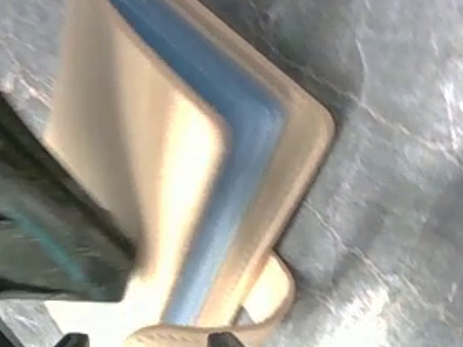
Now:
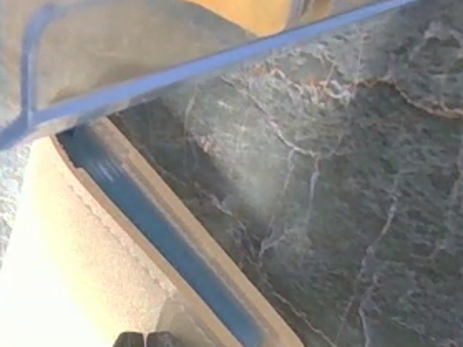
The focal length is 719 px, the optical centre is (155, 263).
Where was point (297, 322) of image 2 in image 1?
[305, 81]
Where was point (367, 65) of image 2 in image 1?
out of view
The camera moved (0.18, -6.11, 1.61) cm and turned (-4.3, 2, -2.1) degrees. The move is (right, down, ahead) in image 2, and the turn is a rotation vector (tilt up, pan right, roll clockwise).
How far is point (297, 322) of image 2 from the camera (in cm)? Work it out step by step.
In image 1: (305, 81)
Lens distortion: small
Corrected for the turn = (305, 81) rotated by (4.3, -2, 2.1) degrees = (290, 29)
Shift in y = 29 − 322 = -293 px
Pixels from centre = 29 − 263 = -234 px
Depth = (focal length × move down − pixels from centre × move ahead) ÷ shift = (719 × (-6.11) − (-234) × 1.61) ÷ (-293) = (-4393.09 − (-376.74)) ÷ (-293) = -4016.35 ÷ (-293) = 13.7 cm
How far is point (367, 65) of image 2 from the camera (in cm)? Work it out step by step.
In image 1: out of view, so can't triangulate
Depth by eye ≈ 10.4 cm
